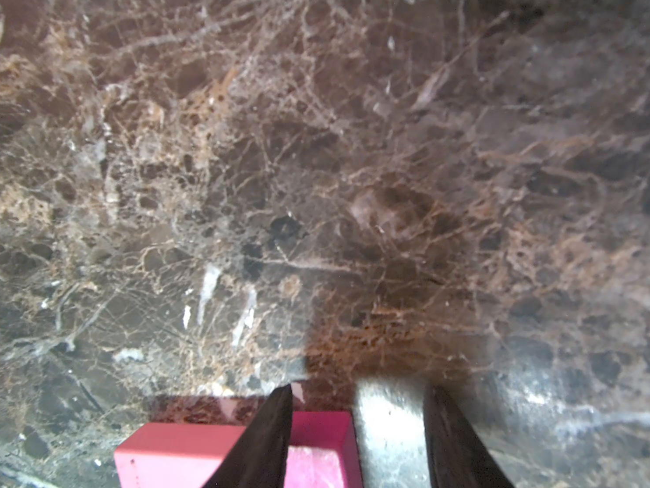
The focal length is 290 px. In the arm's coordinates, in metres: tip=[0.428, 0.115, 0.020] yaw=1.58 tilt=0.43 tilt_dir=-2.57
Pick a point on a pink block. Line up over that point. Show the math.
Pink block: pixel (167, 456)
Where the gripper would land: (360, 387)
Error right in the image ≈ -0.067 m
Error up in the image ≈ -0.025 m
Image right, in the arm's axes = (cos(yaw), sin(yaw)) = (cos(1.58), sin(1.58)) = (-0.009, 1.000)
Image up, in the arm's axes = (-sin(yaw), cos(yaw)) = (-1.000, -0.009)
Move = error right × image right + error up × image up = -0.067 × (-0.009, 1.000) + (-0.025) × (-1.000, -0.009) = (0.026, -0.067) m
New position = tip + move = (0.428, 0.115) + (0.026, -0.067) = (0.454, 0.048) m
Length of the move = √(0.026² + (-0.067)²) = 0.072 m
Lined up to begin with (within 0.02 m)? 0.072 ≥ 0.02, so no
